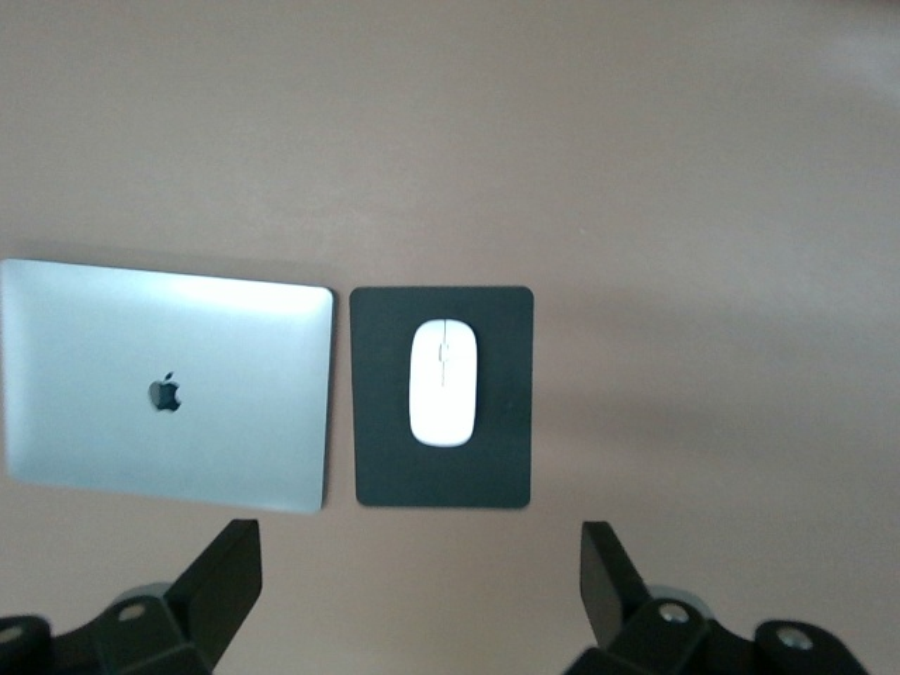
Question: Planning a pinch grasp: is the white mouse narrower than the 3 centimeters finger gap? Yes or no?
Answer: no

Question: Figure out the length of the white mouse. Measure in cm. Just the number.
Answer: 11.4

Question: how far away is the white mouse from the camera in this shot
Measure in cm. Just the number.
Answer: 47.6

